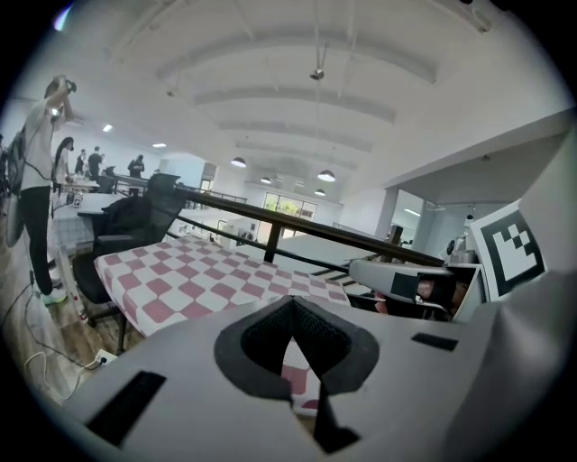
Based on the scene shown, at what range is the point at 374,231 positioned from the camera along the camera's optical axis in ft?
9.584

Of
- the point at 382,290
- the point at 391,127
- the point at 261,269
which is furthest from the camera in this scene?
the point at 391,127

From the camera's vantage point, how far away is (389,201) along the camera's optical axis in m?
2.757

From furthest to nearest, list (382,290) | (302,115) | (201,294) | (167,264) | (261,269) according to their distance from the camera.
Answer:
(302,115) > (261,269) > (167,264) > (201,294) > (382,290)

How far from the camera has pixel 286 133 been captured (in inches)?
145.75

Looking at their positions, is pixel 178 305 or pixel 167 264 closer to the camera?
pixel 178 305

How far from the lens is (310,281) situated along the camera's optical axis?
63.7 cm

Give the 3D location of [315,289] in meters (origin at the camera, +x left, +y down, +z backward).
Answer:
(-0.119, 0.267, -0.583)

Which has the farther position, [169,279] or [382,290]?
[169,279]

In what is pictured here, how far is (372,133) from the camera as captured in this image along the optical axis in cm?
270.0

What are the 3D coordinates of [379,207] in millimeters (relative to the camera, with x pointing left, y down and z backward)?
(-2115, -548, -2871)

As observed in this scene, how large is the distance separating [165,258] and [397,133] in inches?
158.15

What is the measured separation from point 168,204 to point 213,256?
1.865ft

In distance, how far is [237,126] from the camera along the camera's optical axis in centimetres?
360.3

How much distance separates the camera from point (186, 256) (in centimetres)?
53.1

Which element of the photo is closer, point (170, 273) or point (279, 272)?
point (170, 273)

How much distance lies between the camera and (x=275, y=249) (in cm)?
81.9

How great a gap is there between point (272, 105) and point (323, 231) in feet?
11.924

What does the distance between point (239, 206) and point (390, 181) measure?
3.137 meters

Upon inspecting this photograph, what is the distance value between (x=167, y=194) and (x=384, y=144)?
4.297 m

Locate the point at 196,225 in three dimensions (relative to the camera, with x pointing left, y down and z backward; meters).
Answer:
(0.709, -0.039, -0.917)

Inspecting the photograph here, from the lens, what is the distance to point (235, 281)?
485mm

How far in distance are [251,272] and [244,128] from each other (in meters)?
4.798
